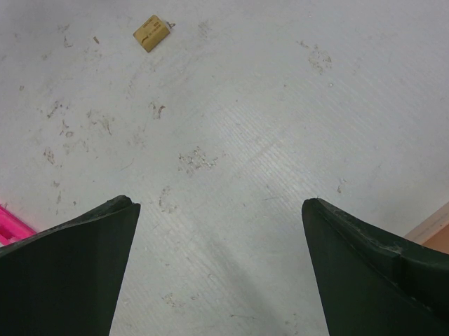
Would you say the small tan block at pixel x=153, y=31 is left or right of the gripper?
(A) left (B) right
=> A
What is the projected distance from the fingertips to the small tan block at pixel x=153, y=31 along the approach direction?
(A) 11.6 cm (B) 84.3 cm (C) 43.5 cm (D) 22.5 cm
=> D
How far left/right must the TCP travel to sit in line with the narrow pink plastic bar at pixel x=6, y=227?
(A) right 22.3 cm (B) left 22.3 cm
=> B
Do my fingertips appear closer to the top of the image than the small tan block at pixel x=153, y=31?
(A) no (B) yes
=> A
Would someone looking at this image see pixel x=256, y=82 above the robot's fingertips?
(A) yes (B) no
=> A
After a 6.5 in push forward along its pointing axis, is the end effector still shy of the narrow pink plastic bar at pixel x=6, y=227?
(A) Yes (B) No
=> B
